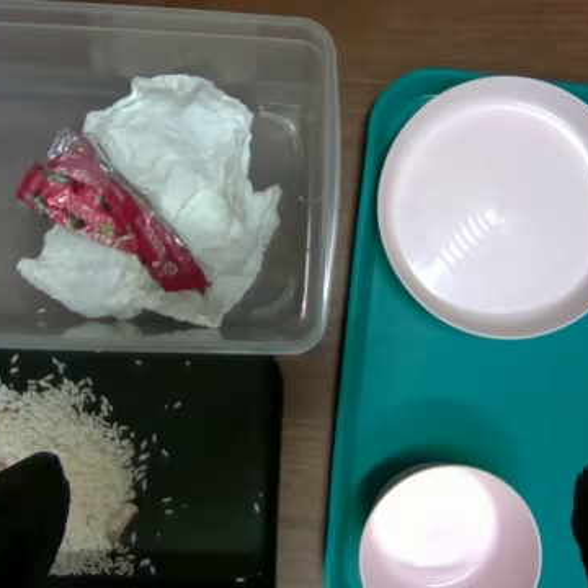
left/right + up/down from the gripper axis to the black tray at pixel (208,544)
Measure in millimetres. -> left by 83, down by 258
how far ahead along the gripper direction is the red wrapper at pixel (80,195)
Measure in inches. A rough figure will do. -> 11
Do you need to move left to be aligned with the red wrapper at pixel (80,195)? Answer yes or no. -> yes
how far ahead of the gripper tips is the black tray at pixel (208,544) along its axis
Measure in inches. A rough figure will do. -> 8
